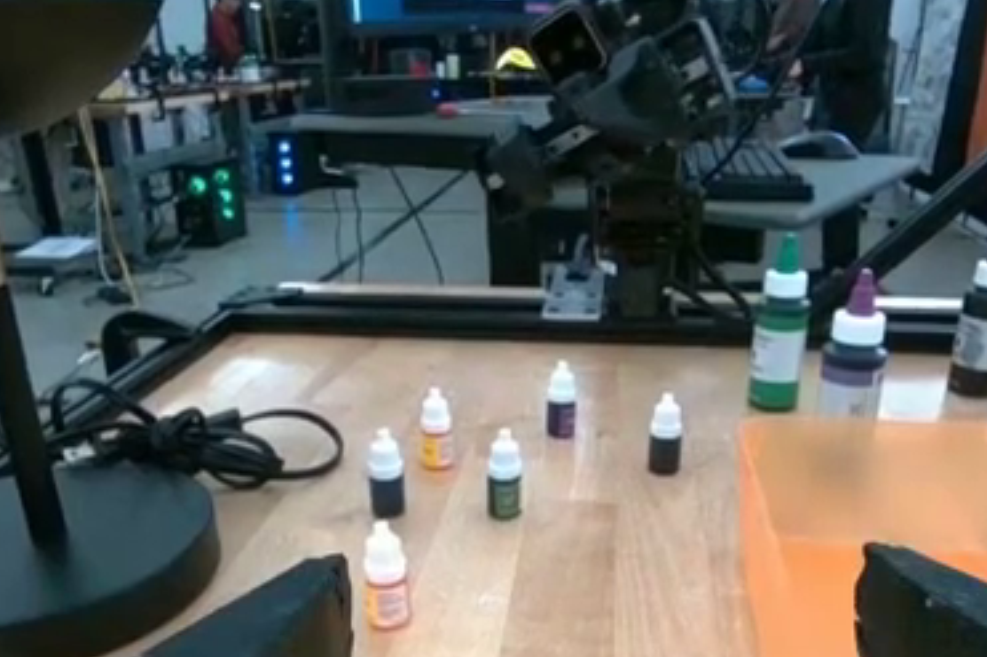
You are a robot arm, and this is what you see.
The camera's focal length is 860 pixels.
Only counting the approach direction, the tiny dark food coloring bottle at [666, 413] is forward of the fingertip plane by 39.3 centimeters.
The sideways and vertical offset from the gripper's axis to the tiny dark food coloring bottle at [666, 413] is 7.8 centimeters to the right and 11.8 centimeters down.
